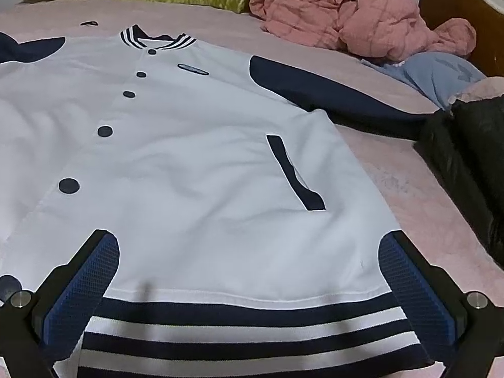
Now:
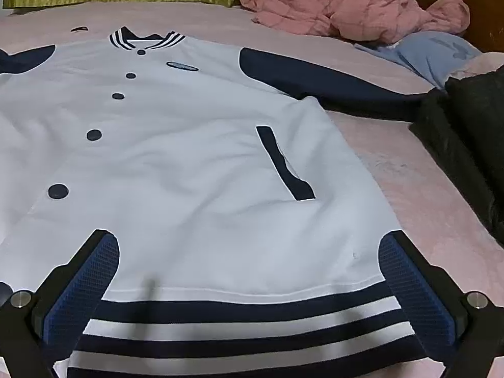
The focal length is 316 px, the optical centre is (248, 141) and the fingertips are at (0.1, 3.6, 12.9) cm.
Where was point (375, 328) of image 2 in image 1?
[381, 336]
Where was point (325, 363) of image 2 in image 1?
[331, 369]
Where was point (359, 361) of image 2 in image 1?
[362, 368]
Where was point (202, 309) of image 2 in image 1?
[209, 312]
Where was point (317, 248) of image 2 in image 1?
[325, 257]
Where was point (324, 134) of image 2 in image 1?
[333, 146]
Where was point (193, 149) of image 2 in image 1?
[202, 153]
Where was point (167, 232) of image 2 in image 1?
[175, 235]
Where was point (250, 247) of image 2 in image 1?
[259, 253]
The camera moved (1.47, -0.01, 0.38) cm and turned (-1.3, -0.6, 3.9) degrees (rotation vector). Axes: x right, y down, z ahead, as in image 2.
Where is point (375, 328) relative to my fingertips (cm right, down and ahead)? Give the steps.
In image 1: (381, 336)
Lens distortion: too large to triangulate
Depth by eye ≈ 16.2 cm
Right of the camera ≈ 8.0 cm
Down from the camera ≈ 11.9 cm
Offset = (right, down, depth) - fingertips = (8.0, 11.9, 16.2) - (0.1, 3.6, 12.9) = (7.9, 8.3, 3.3) cm
Between the fingers? no
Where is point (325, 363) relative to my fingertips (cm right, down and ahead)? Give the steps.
In image 1: (331, 369)
Lens distortion: too large to triangulate
Depth by eye ≈ 14.3 cm
Right of the camera ≈ 4.4 cm
Down from the camera ≈ 12.8 cm
Offset = (right, down, depth) - fingertips = (4.4, 12.8, 14.3) - (0.1, 3.6, 12.9) = (4.3, 9.2, 1.4) cm
Between the fingers? no
